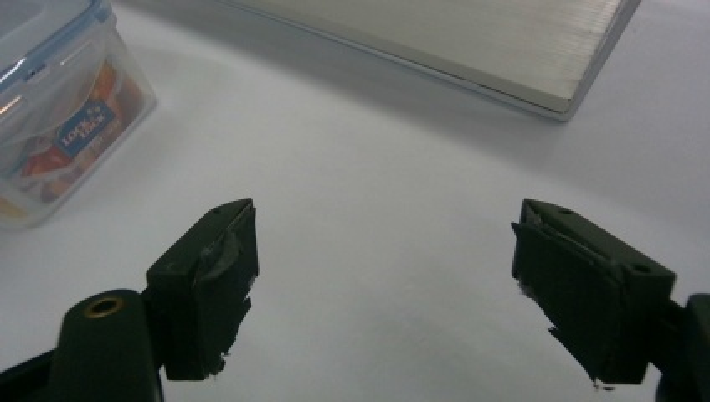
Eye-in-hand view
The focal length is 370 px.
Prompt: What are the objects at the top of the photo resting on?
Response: A plain white surface

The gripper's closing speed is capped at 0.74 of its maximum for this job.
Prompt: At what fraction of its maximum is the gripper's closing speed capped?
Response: The closing speed is capped at 0.74 of its maximum.

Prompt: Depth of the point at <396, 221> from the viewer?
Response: 18.2 centimetres

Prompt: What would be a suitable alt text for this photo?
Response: A robot gripper's two worn fingers are held open above a pale surface with a few objects near the top.

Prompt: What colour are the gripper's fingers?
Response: Black or very dark

